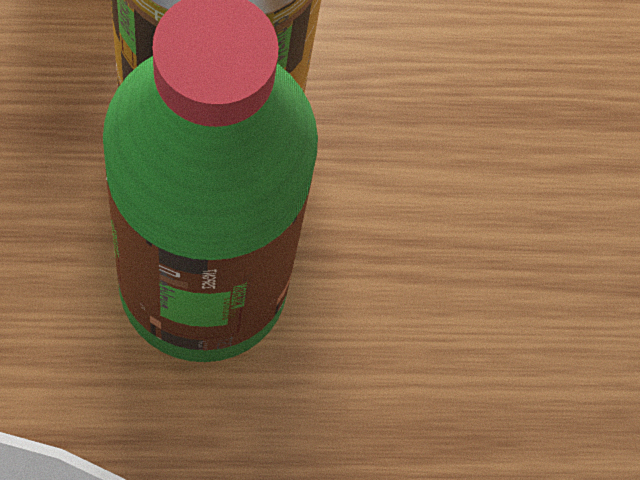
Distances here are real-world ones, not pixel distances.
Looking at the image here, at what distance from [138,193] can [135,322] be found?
118 mm

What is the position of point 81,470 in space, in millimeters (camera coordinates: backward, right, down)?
(-466, -71, 69)

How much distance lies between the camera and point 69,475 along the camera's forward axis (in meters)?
0.469

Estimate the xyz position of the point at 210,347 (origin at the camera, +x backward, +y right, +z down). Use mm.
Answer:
(-510, -36, 35)

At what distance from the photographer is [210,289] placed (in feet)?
1.484

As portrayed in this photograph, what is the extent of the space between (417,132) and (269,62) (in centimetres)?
19.7

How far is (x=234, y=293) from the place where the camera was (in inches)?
18.12

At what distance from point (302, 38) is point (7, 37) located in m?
0.136

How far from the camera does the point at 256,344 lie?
0.531 meters

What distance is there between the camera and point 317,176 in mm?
554

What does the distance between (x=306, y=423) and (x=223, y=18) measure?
0.188 meters

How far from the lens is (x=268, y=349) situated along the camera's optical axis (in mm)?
530

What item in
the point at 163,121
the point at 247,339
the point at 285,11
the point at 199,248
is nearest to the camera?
the point at 163,121

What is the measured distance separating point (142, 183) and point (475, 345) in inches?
6.80

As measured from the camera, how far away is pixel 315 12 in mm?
476

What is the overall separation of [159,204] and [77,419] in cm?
13.5

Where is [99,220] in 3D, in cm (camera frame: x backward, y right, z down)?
(-54.1, -7.7, -0.7)

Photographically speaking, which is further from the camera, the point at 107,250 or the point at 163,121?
the point at 107,250

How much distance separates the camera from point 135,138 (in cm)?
40.2

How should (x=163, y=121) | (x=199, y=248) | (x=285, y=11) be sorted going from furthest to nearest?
(x=285, y=11) > (x=199, y=248) > (x=163, y=121)

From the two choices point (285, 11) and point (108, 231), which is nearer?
point (285, 11)

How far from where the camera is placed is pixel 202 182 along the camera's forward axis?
1.304 feet

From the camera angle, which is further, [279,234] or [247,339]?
[247,339]
